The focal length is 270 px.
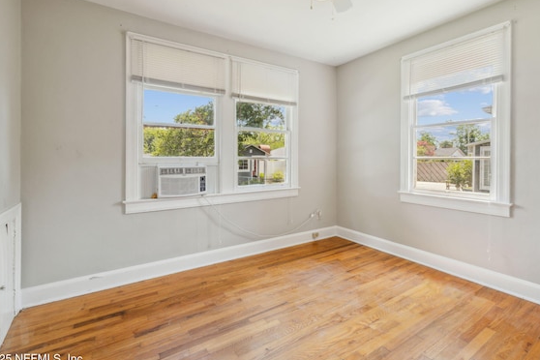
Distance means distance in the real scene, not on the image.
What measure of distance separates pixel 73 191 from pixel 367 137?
350 cm

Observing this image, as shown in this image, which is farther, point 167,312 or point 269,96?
point 269,96

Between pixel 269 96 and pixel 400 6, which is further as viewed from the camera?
pixel 269 96

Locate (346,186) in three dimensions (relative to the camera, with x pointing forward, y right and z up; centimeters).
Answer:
(414, 122, -9)

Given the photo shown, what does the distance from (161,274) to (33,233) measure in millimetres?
1168

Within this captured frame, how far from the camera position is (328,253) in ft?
11.8

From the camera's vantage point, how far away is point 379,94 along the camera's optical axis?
354 cm

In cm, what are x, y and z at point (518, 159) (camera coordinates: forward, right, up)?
(233, 229, 19)

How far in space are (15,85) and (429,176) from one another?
4082 mm

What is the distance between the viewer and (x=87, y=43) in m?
2.59

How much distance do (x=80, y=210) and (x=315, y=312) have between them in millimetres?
2329

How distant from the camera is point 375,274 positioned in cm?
291

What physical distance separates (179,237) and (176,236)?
3 cm

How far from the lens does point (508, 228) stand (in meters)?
2.42

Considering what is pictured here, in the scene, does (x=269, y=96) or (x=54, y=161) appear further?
(x=269, y=96)

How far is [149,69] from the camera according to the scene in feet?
9.38

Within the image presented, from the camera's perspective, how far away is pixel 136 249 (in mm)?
2903

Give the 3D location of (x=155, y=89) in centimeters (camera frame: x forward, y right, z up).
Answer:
(295, -123, 99)

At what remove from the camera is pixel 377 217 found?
3.68 meters

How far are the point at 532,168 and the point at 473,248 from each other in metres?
0.94

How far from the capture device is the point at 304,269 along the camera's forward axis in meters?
3.08

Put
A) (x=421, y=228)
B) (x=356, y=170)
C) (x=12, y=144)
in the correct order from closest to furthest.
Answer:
(x=12, y=144), (x=421, y=228), (x=356, y=170)

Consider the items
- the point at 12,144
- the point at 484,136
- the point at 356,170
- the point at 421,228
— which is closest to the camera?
the point at 12,144
